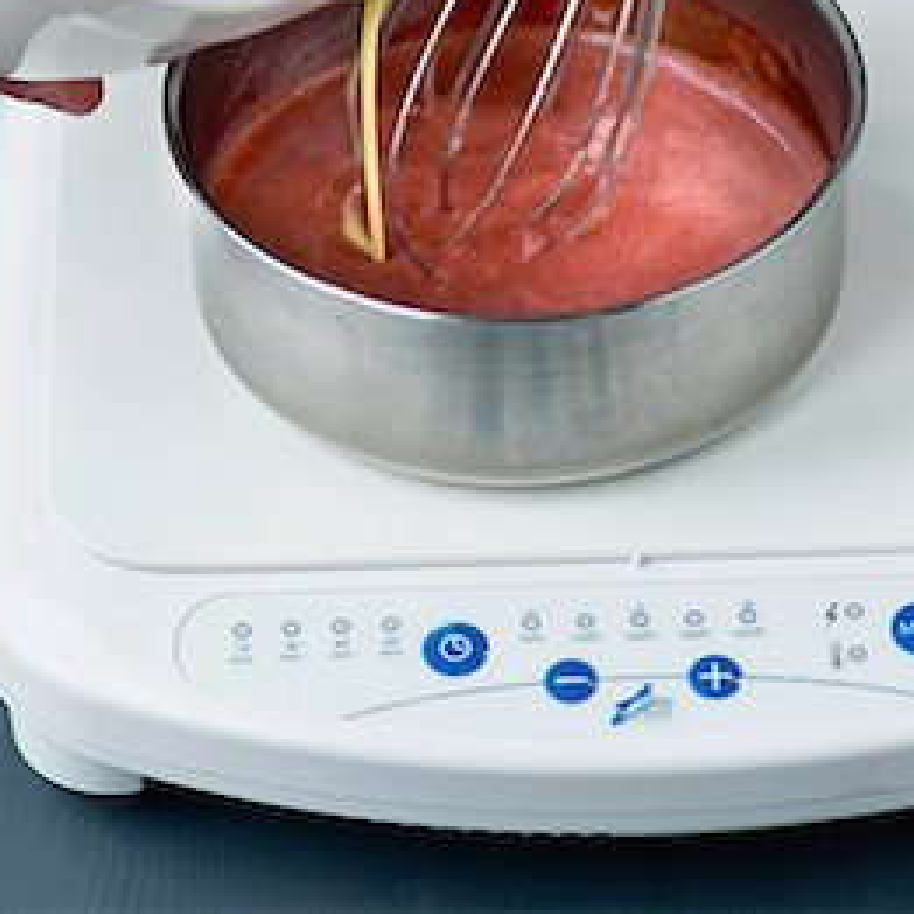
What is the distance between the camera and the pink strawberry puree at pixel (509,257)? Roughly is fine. Estimated at 106 centimeters.
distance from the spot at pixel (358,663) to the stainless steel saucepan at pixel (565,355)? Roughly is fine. Best guess: 8 centimeters.
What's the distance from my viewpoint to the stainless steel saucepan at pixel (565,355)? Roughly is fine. Estimated at 99 centimeters.
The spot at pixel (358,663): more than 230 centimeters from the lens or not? no
